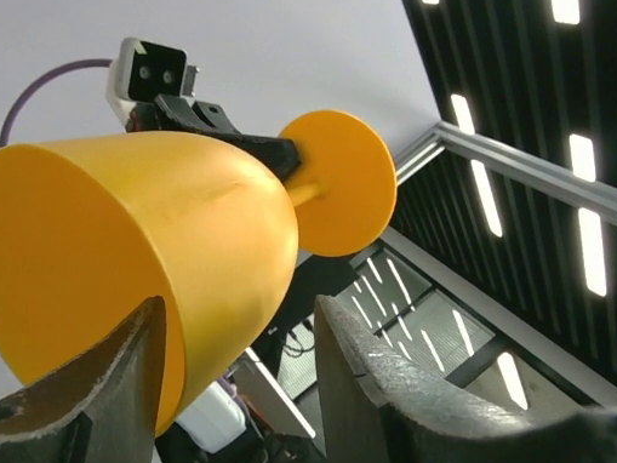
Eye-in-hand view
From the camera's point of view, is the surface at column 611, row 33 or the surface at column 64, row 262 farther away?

surface at column 611, row 33

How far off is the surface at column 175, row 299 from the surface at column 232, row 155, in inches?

2.7

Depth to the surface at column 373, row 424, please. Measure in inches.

3.2

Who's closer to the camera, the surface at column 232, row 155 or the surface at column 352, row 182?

surface at column 232, row 155

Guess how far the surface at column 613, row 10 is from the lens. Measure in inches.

75.2

